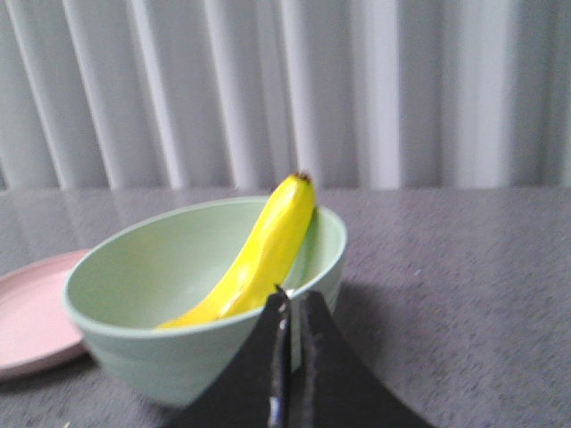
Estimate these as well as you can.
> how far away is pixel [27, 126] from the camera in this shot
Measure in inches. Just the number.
35.5
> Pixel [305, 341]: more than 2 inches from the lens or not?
yes
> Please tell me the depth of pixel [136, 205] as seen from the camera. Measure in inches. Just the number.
30.0
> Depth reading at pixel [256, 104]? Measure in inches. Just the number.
28.1
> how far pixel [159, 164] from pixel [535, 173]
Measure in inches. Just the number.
25.2
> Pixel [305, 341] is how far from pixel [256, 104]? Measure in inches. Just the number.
25.9
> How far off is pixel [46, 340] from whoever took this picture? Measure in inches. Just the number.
15.7
